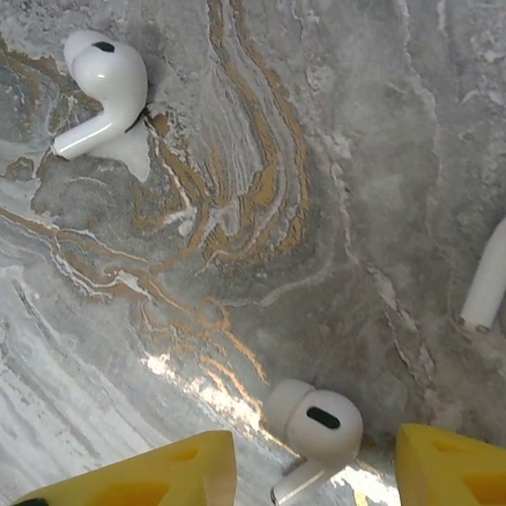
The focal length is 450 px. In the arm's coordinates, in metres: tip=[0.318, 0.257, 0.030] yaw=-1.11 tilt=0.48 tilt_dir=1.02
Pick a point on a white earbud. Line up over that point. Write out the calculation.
White earbud: pixel (320, 424)
Where the gripper would land: (315, 448)
Offset right in the picture ≈ 0.001 m
Offset up in the picture ≈ 0.005 m
Picture right, in the arm's axes = (cos(yaw), sin(yaw)) = (cos(-1.11), sin(-1.11)) = (0.445, -0.896)
Picture up, in the arm's axes = (-sin(yaw), cos(yaw)) = (0.896, 0.445)
Move = offset right × picture right + offset up × picture up = 0.001 × (0.445, -0.896) + 0.005 × (0.896, 0.445) = (0.005, 0.001) m
Target = tip + move = (0.318, 0.257) + (0.005, 0.001) = (0.323, 0.258) m
Distance to move = √(0.005² + 0.001²) = 0.005 m
Lined up before the move (within 0.02 m)? 0.005 < 0.02, so yes
